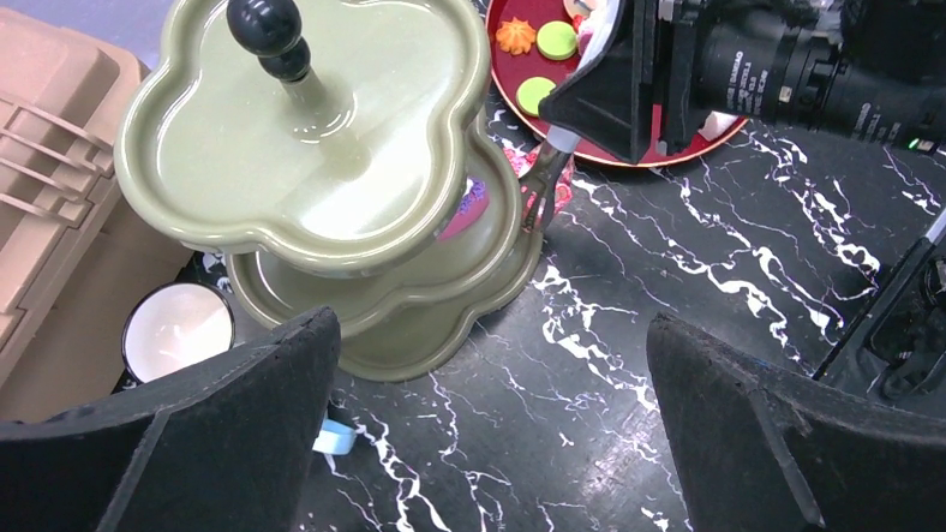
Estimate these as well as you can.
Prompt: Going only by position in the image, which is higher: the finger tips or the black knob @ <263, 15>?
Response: The black knob @ <263, 15>.

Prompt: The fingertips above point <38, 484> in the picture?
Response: Yes.

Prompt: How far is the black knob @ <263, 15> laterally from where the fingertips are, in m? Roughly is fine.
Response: Left: 0.09 meters.

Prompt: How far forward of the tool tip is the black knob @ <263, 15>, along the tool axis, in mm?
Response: 127 millimeters.

